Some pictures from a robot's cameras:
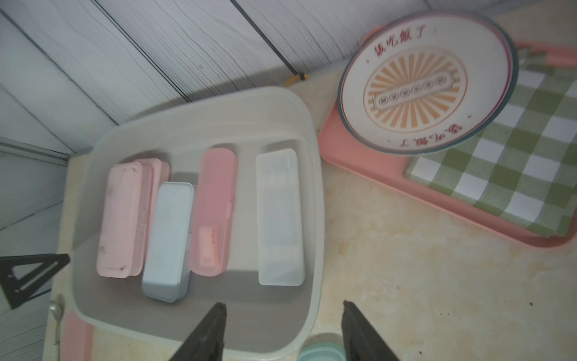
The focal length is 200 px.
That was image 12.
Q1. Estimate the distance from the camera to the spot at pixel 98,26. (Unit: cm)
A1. It's 28.3 cm away.

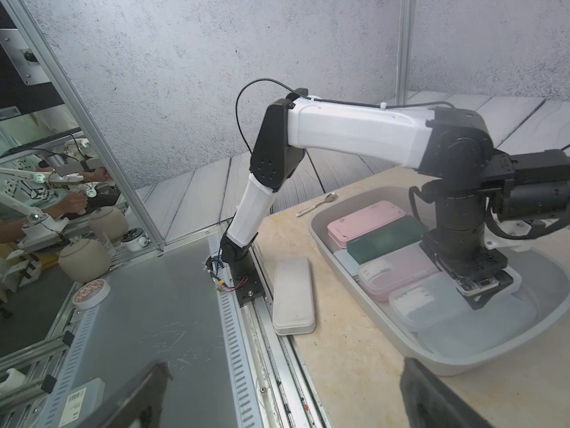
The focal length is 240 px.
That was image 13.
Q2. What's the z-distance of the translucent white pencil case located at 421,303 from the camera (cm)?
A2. Estimated at 43.8 cm.

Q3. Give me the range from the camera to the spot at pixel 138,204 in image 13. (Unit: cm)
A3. The spot at pixel 138,204 in image 13 sits about 73.3 cm away.

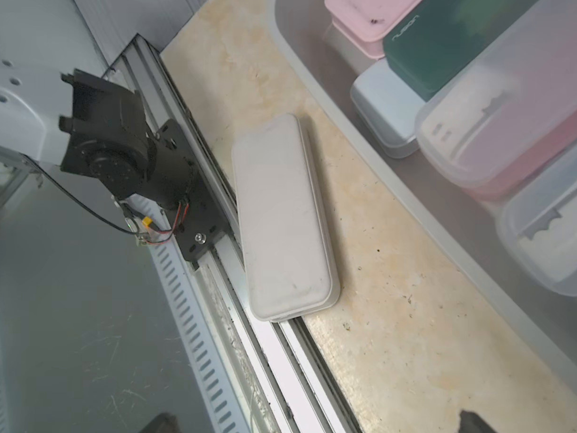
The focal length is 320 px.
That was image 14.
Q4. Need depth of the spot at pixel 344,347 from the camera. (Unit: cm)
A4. Close to 28.5 cm.

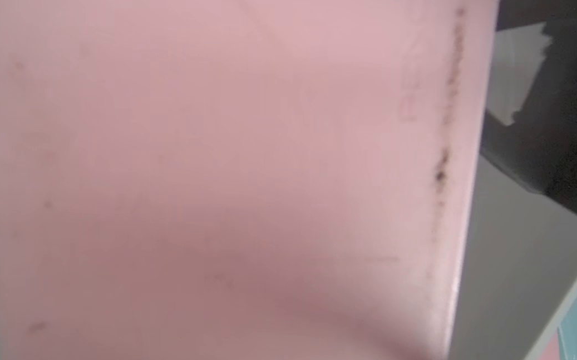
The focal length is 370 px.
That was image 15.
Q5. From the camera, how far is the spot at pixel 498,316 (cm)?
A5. The camera is 20.5 cm from the spot at pixel 498,316.

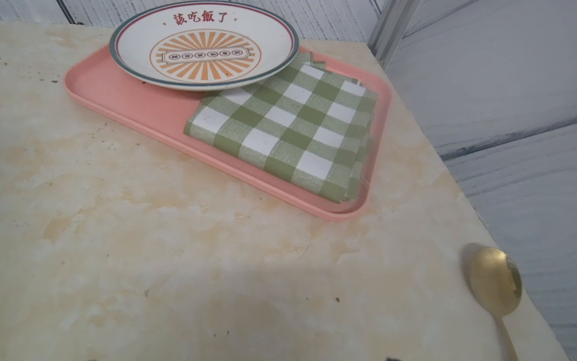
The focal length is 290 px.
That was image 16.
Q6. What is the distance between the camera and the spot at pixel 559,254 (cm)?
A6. Roughly 29.2 cm.

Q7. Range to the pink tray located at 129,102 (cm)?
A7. Roughly 26.0 cm.

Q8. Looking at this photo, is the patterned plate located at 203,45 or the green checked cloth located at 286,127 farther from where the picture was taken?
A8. The patterned plate is deeper.

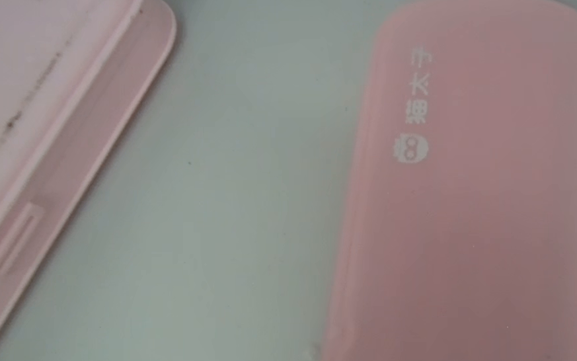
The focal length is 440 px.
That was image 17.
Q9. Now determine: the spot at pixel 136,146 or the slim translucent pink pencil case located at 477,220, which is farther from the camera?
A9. The more distant is the spot at pixel 136,146.

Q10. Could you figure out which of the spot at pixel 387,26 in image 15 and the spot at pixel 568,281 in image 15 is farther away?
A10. It's the spot at pixel 568,281 in image 15.

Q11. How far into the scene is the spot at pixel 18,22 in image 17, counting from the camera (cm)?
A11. Around 19.0 cm.

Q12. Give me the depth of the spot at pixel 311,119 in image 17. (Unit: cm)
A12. I'd estimate 16.3 cm.

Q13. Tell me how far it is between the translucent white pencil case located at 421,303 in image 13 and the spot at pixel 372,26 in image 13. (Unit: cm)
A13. approx 80.2 cm

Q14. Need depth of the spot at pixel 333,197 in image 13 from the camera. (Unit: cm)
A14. About 81.9 cm from the camera.

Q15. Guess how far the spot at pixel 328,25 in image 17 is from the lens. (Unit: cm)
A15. 17.1 cm or so.

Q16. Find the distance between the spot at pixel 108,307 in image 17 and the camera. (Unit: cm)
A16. Roughly 17.2 cm.

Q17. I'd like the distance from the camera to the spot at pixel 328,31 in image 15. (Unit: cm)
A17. About 5.4 cm from the camera.

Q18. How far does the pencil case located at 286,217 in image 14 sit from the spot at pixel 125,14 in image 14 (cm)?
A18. approx 45.7 cm

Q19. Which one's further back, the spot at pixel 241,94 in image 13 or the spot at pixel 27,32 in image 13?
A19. The spot at pixel 241,94 in image 13 is further.

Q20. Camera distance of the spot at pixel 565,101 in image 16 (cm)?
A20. The depth is 30.1 cm.

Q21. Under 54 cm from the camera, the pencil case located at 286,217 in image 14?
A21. Yes

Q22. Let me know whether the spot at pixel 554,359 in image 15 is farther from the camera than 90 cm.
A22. No

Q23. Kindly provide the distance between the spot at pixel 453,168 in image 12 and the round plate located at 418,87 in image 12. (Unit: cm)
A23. My estimate is 12.1 cm.

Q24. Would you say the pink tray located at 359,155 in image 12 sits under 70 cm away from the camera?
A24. Yes

